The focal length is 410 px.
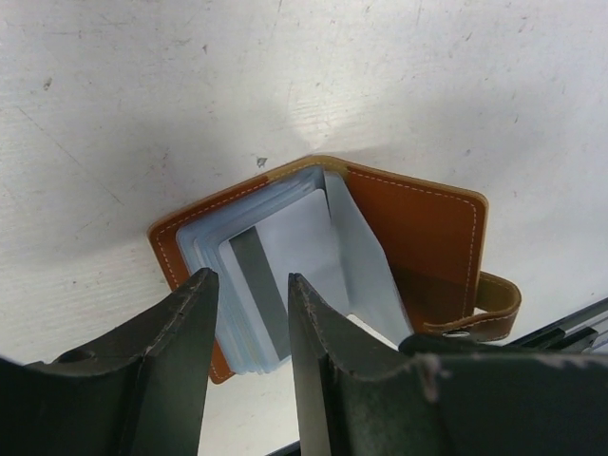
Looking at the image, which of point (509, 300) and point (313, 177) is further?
point (313, 177)

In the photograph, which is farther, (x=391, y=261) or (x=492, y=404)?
(x=391, y=261)

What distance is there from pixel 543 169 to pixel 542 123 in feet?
0.13

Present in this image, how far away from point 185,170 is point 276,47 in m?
0.06

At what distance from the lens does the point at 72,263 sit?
15.6cm

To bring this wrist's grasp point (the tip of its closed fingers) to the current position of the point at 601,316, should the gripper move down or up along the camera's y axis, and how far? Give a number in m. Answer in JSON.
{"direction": "down", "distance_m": 0.083}

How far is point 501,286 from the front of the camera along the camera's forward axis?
0.557ft

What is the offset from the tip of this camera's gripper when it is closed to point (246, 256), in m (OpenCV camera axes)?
(-0.006, -0.006, 0.030)

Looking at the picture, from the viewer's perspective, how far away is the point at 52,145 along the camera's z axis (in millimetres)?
134

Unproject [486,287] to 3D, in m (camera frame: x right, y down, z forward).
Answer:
(0.073, 0.024, 0.173)

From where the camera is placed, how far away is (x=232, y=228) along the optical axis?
169mm

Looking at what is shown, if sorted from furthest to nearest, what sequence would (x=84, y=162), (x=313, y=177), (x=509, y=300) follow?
(x=313, y=177), (x=509, y=300), (x=84, y=162)

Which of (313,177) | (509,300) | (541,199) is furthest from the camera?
(541,199)

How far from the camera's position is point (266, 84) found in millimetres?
165

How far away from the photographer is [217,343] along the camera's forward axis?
20.4 cm

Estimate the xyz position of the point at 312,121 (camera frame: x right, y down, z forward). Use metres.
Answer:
(0.003, -0.047, 0.184)

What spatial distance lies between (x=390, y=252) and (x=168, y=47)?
123 mm

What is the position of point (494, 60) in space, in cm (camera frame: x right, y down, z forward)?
(9.8, -8.7, 22.4)

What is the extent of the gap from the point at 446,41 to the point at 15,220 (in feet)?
0.66

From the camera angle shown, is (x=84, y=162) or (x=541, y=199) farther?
(x=541, y=199)

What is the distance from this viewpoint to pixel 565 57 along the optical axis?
252 millimetres

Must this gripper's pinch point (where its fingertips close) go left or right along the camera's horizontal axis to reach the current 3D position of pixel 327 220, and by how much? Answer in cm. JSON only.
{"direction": "right", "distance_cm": 3.0}

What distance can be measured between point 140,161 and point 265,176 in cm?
5.5

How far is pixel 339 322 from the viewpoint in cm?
9.5

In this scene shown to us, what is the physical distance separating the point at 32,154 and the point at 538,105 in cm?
27.0

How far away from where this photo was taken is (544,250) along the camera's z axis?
0.35 metres

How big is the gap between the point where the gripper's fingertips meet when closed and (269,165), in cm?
5.8
